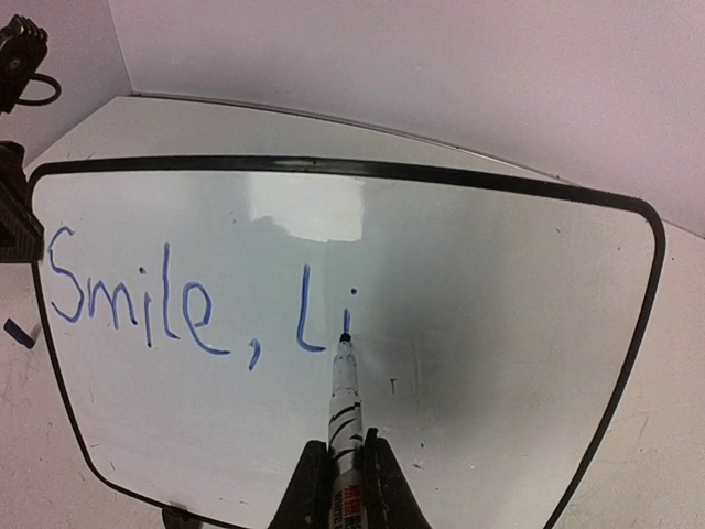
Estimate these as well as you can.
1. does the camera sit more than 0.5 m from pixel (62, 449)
No.
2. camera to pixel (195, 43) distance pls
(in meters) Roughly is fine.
Along the camera's viewing axis, pixel (195, 43) is 0.55 m out.
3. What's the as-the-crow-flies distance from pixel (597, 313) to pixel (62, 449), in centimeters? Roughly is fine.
The 3D distance between pixel (597, 313) and pixel (62, 449) comes to 37 cm.
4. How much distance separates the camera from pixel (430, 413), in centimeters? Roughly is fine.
In camera coordinates, pixel (430, 413) has a depth of 15 cm.
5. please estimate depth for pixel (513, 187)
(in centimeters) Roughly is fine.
The camera is separated from pixel (513, 187) by 12 cm.
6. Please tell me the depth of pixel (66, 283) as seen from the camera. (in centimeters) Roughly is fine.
From where the picture was taken, pixel (66, 283) is about 16 cm away.
